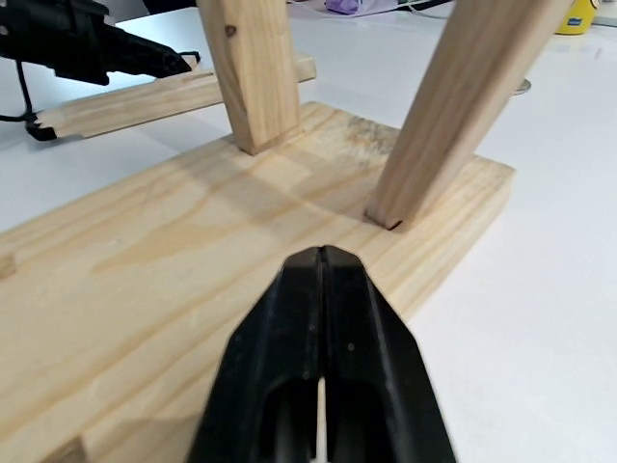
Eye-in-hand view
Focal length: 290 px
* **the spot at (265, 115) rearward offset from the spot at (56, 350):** 0.062 metres
